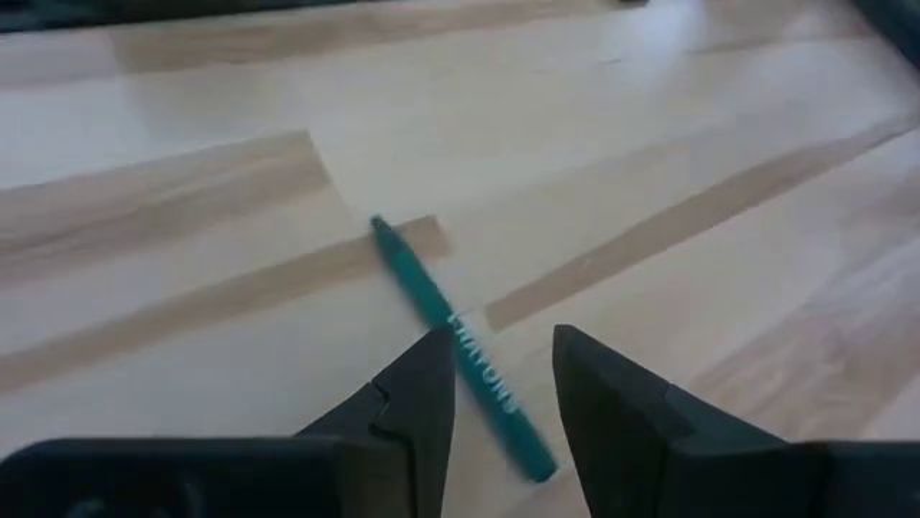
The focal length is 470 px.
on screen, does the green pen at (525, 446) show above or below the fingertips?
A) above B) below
B) below

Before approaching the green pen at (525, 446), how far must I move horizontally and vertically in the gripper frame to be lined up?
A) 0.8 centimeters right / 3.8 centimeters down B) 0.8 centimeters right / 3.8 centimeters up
A) 0.8 centimeters right / 3.8 centimeters down

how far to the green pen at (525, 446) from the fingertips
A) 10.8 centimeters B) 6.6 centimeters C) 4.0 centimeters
C) 4.0 centimeters

